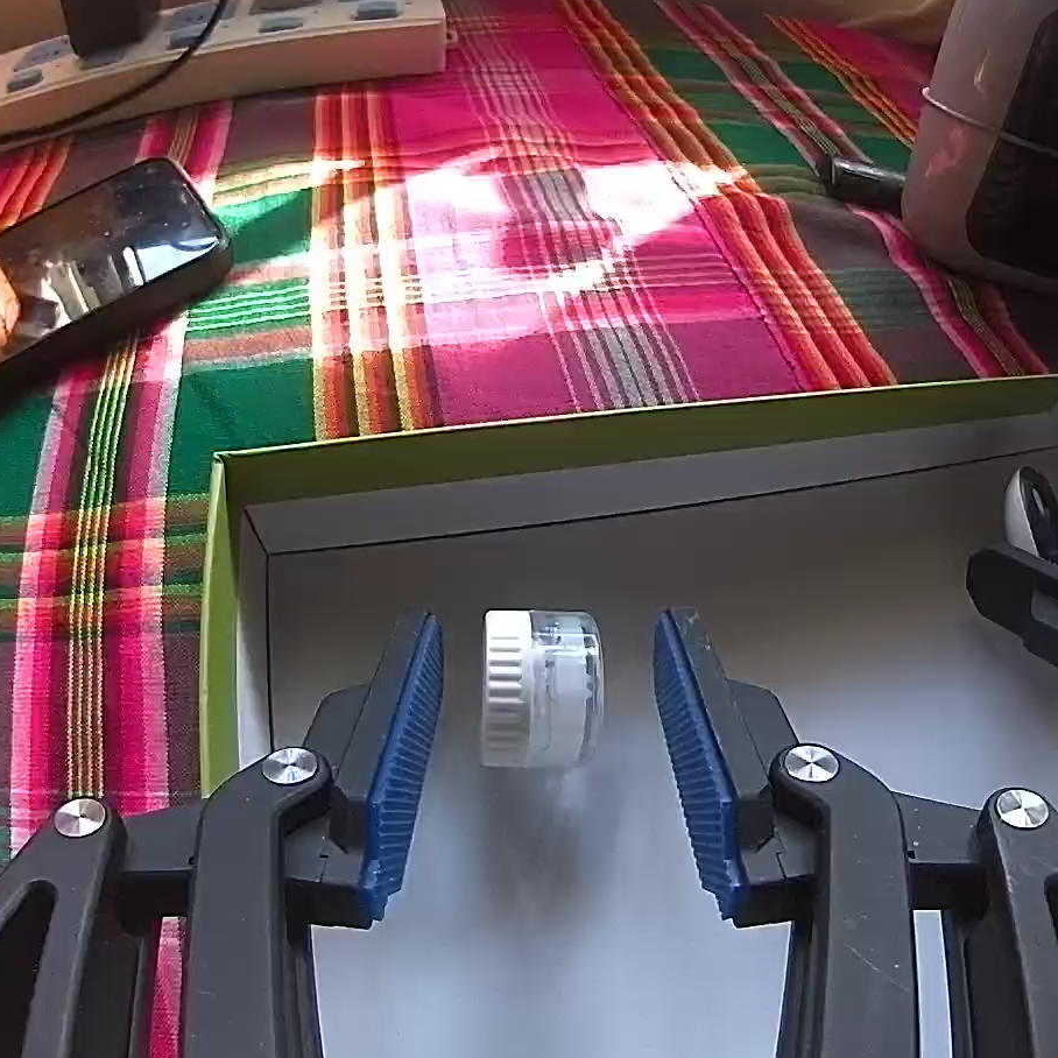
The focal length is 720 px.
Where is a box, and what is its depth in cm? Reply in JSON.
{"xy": [640, 431], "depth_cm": 13.4}
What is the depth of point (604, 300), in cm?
20.0
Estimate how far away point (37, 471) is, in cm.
14.8
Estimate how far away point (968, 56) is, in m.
0.174
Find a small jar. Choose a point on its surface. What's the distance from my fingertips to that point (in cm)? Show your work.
Where the fingertips would meet: at (543, 632), depth ≈ 13.1 cm
Small jar: at (541, 688), depth ≈ 10.6 cm
Ahead = object depth - fingertip depth = 10.6 - 13.1 = -2.5 cm
Right of the fingertips ≈ 0.0 cm
Down from the fingertips ≈ 0.3 cm
Distance = √(ahead² + right² + down²) = √((-2.5)² + 0.0² + 0.3²) = 2.5 cm
